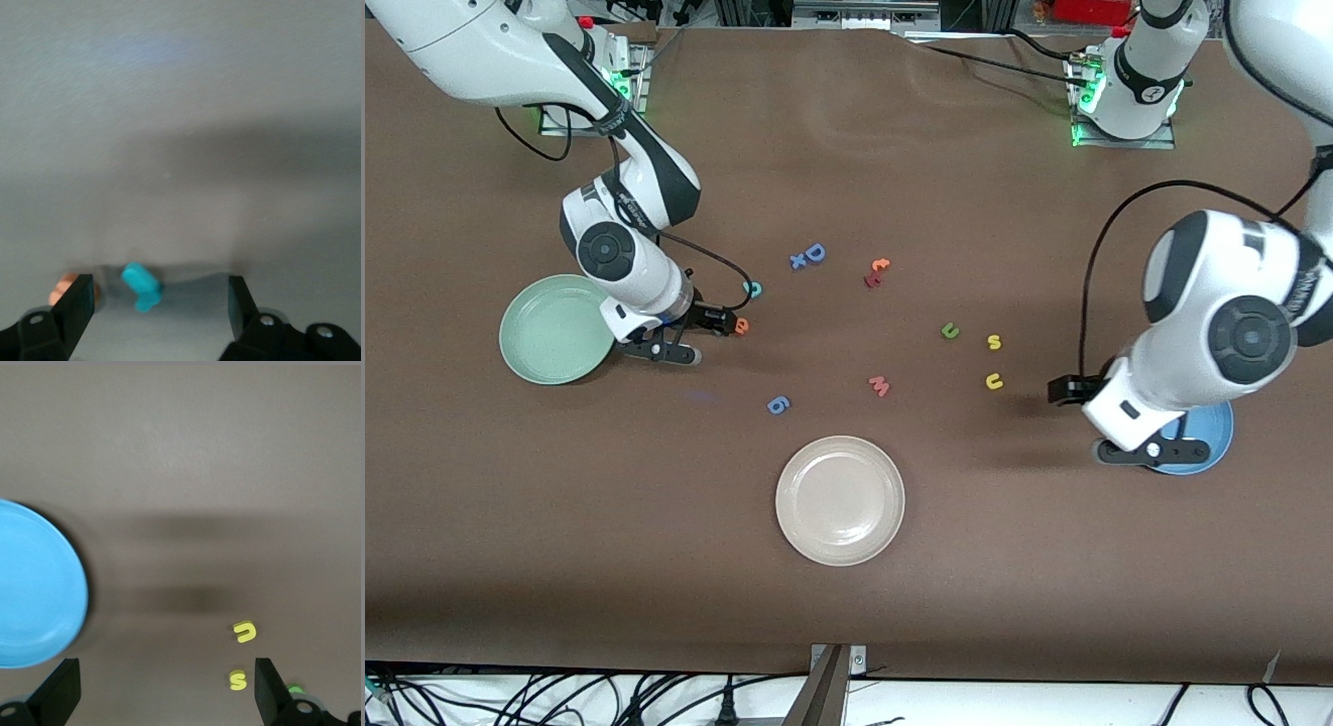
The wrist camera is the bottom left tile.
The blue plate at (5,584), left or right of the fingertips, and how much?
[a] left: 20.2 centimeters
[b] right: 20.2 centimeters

a

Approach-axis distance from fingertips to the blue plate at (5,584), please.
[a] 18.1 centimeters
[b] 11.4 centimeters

a

